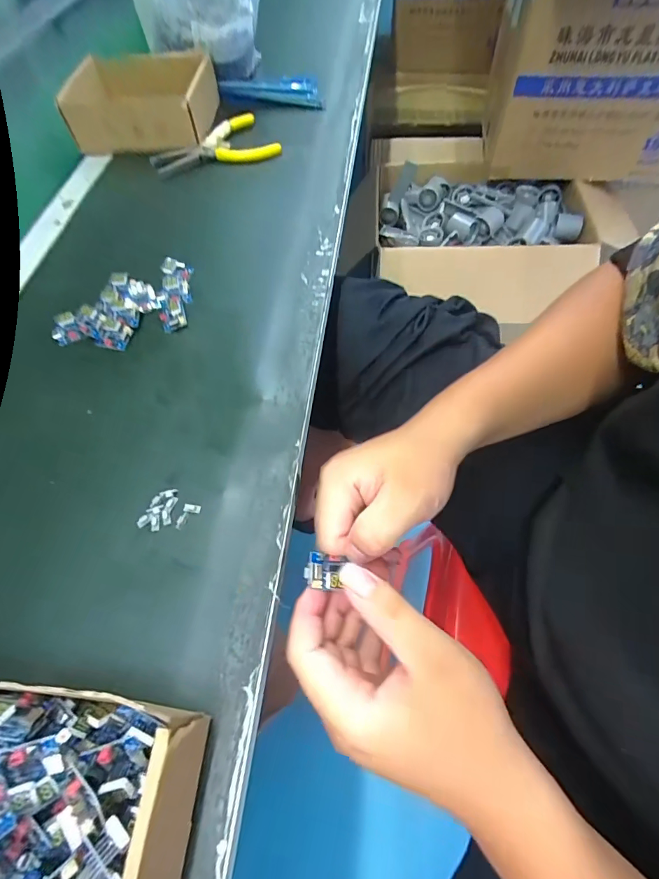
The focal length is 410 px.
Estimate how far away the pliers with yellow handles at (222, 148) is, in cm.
51.5
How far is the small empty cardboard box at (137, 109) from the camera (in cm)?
53.4
